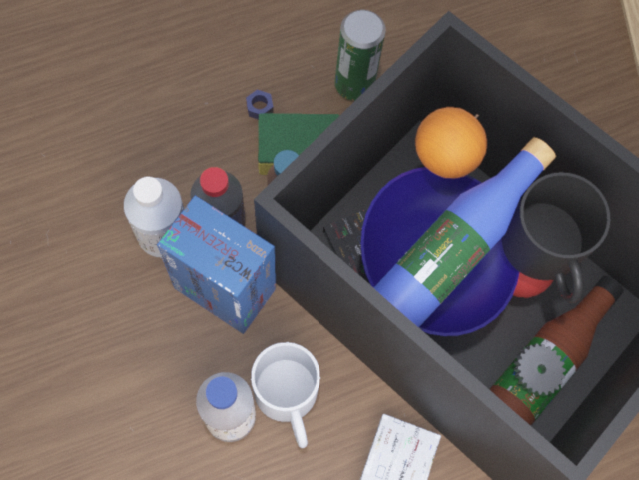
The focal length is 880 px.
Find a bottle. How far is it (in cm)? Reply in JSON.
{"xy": [226, 406], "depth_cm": 84.7}
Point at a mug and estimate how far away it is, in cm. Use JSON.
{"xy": [286, 385], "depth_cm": 101.2}
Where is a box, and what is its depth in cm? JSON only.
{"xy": [219, 263], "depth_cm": 89.6}
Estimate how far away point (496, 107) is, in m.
0.983
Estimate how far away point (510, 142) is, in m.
1.016
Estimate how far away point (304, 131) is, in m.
1.082
